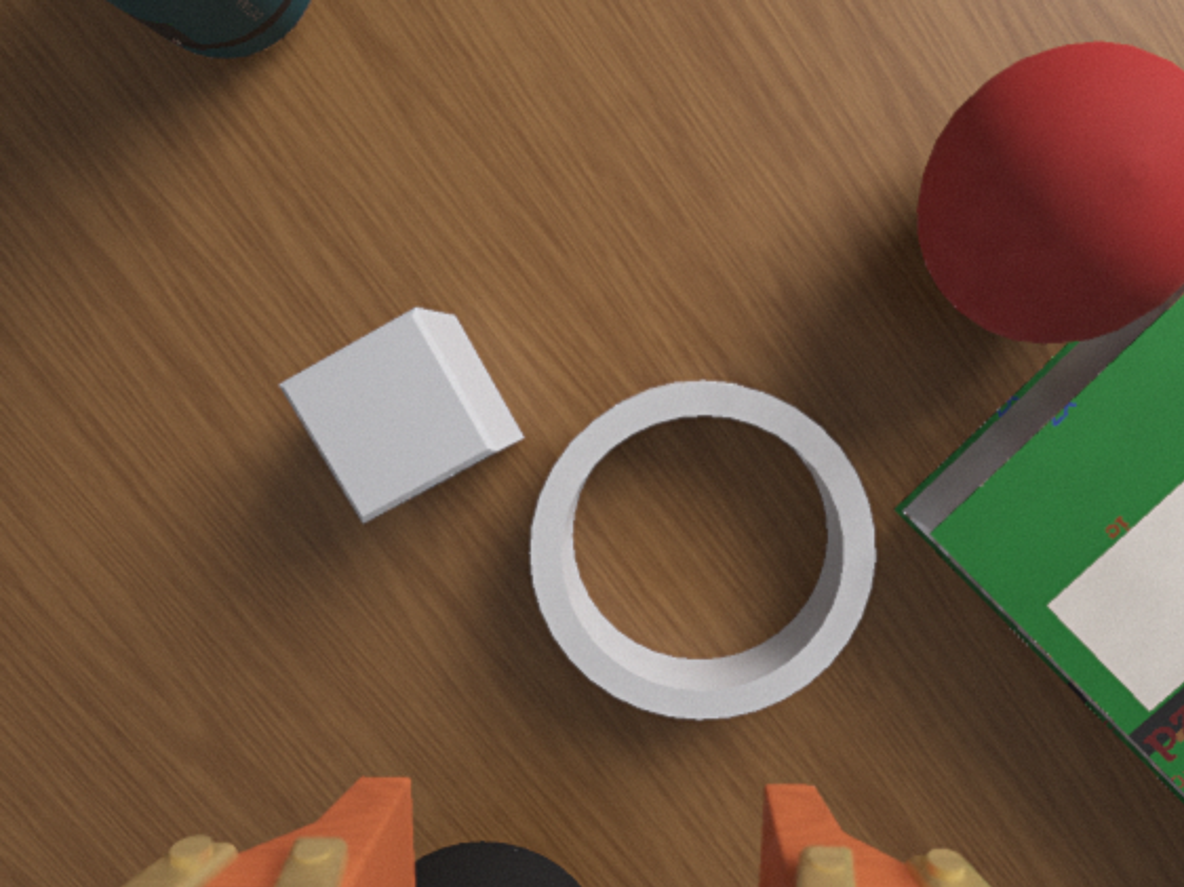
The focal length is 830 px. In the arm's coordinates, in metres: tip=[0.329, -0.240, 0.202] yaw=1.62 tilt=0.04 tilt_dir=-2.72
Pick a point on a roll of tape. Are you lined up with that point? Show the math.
Roll of tape: pixel (732, 673)
Going straight down, the gripper lands at: (629, 607)
Gap right in the image ≈ 0.030 m
Gap up in the image ≈ -0.015 m
Image right, in the arm's axes = (cos(yaw), sin(yaw)) = (cos(1.62), sin(1.62)) = (-0.049, 0.999)
Image up, in the arm's axes = (-sin(yaw), cos(yaw)) = (-0.999, -0.049)
Move = gap right * image right + gap up * image up = 0.030 * (-0.049, 0.999) + (-0.015) * (-0.999, -0.049) = (0.014, 0.031) m
Target = tip + move = (0.329, -0.240) + (0.014, 0.031) = (0.343, -0.209) m
Distance to move = sqrt(0.014^2 + 0.031^2) = 0.034 m
Lined up (within 0.02 m)? 0.034 >= 0.02, so no
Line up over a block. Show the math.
Block: pixel (401, 409)
Going straight down, the gripper lands at: (629, 607)
Gap right in the image ≈ -0.055 m
Gap up in the image ≈ 0.060 m
Image right, in the arm's axes = (cos(yaw), sin(yaw)) = (cos(1.62), sin(1.62)) = (-0.049, 0.999)
Image up, in the arm's axes = (-sin(yaw), cos(yaw)) = (-0.999, -0.049)
Move = gap right * image right + gap up * image up = -0.055 * (-0.049, 0.999) + 0.060 * (-0.999, -0.049) = (-0.057, -0.058) m
Target = tip + move = (0.329, -0.240) + (-0.057, -0.058) = (0.272, -0.298) m
Distance to move = sqrt((-0.057)^2 + (-0.058)^2) = 0.081 m
Lined up to begin with (within 0.02 m)? 0.081 >= 0.02, so no
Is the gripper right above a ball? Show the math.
Ball: pixel (1073, 192)
Going straight down, the gripper lands at: (629, 607)
Gap right in the image ≈ 0.091 m
Gap up in the image ≈ 0.110 m
Image right, in the arm's axes = (cos(yaw), sin(yaw)) = (cos(1.62), sin(1.62)) = (-0.049, 0.999)
Image up, in the arm's axes = (-sin(yaw), cos(yaw)) = (-0.999, -0.049)
Move = gap right * image right + gap up * image up = 0.091 * (-0.049, 0.999) + 0.110 * (-0.999, -0.049) = (-0.114, 0.086) m
Target = tip + move = (0.329, -0.240) + (-0.114, 0.086) = (0.215, -0.154) m
Distance to move = sqrt((-0.114)^2 + 0.086^2) = 0.143 m
Lined up (within 0.02 m)? 0.143 >= 0.02, so no
